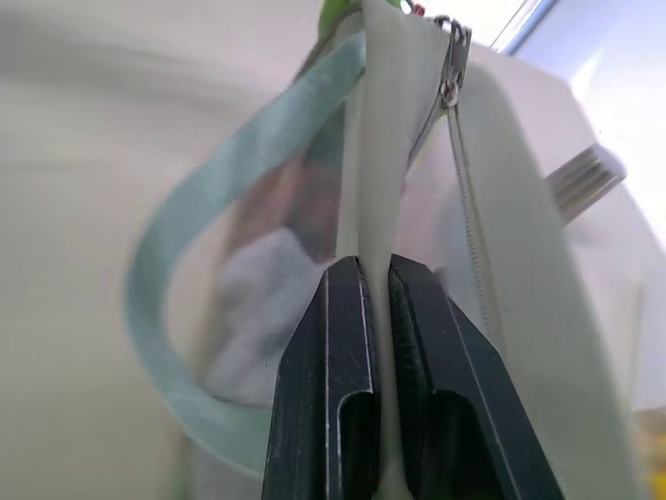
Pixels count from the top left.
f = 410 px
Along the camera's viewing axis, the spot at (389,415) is 7 cm out.
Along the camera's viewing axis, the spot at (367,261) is 8 cm out.
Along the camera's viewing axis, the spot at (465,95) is 13 cm out.
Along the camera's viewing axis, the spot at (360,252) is 9 cm out.
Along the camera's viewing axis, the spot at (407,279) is 8 cm out.
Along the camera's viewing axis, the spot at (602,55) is 91 cm out.
